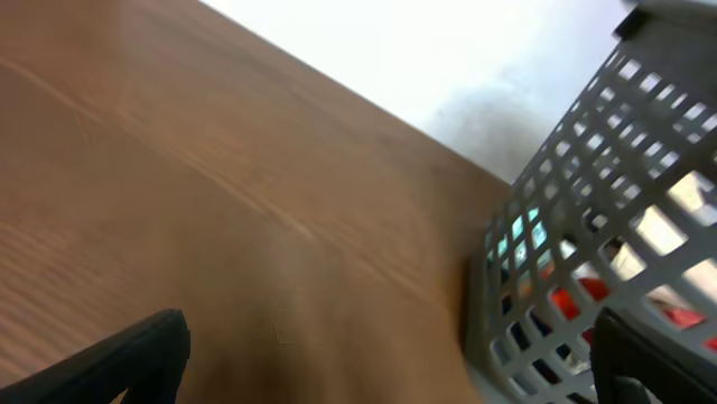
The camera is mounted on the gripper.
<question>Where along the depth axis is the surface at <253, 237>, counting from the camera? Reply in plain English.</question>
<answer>The surface at <253, 237> sits 0.308 m from the camera.</answer>
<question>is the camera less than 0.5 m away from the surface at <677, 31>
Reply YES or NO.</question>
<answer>YES</answer>
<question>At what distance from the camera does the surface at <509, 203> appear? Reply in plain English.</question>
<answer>In this image, the depth of the surface at <509, 203> is roughly 0.364 m.</answer>
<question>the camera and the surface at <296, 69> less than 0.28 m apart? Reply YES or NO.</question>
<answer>NO</answer>
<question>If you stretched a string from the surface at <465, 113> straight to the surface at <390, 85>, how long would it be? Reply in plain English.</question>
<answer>From the surface at <465, 113> to the surface at <390, 85> it is 0.131 m.</answer>
